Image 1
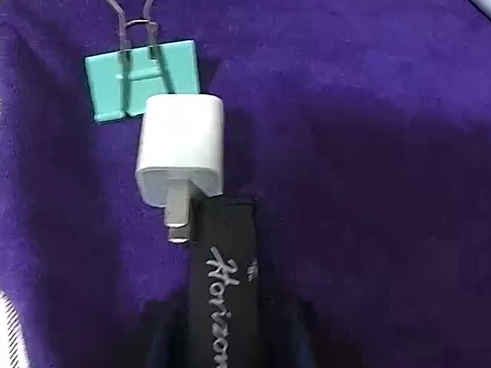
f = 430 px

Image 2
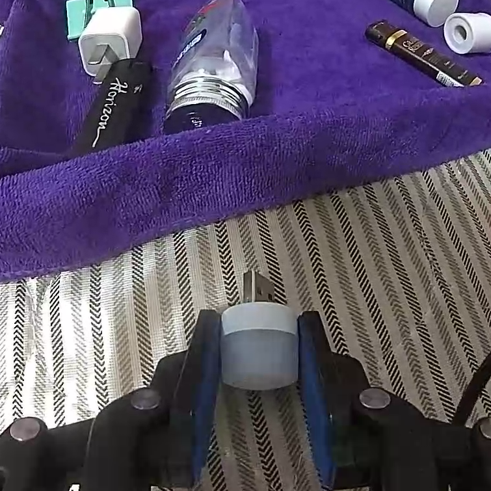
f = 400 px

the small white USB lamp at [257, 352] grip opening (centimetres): 2.1
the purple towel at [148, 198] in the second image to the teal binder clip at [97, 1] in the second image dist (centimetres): 15.3
